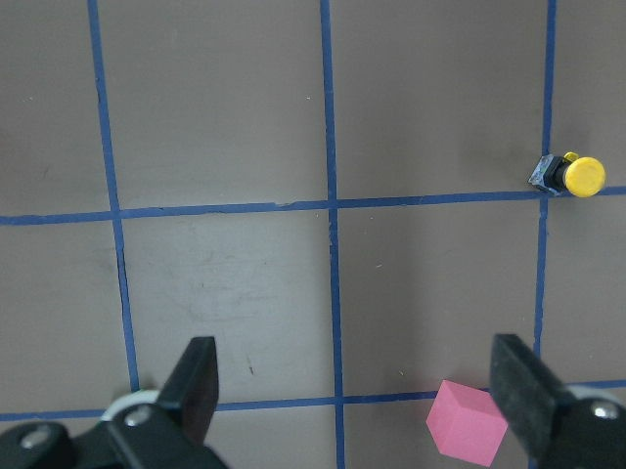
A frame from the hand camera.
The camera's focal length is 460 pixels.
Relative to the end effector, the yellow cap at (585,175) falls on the right.
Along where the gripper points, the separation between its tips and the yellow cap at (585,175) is 29.4 centimeters.
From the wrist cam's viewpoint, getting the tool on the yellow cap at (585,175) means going up.
